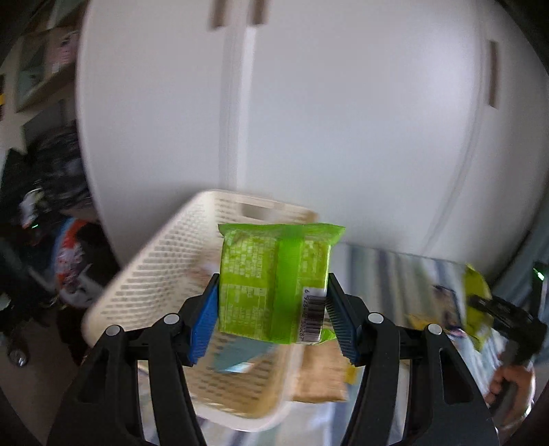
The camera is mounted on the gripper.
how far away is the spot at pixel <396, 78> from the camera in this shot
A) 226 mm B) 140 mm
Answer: A
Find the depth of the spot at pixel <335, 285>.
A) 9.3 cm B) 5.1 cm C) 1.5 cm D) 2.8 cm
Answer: A
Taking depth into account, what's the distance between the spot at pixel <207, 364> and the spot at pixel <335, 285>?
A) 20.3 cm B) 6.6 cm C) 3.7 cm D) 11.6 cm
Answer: A
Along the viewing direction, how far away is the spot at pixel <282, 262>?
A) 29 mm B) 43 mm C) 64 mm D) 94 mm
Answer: D
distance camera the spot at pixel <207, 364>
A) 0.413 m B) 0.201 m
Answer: B
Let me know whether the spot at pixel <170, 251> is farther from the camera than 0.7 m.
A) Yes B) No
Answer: B
